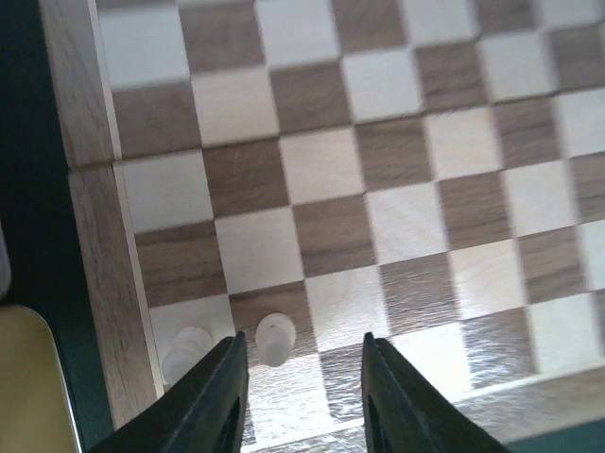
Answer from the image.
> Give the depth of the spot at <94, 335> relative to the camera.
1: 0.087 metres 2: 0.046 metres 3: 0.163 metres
3
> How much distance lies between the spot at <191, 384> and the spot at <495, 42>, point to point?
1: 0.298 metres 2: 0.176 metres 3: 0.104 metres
2
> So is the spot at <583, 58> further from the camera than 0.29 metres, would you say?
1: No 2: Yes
1
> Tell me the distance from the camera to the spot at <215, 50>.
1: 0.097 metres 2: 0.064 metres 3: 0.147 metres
3
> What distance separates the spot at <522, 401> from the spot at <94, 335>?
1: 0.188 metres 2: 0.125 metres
1
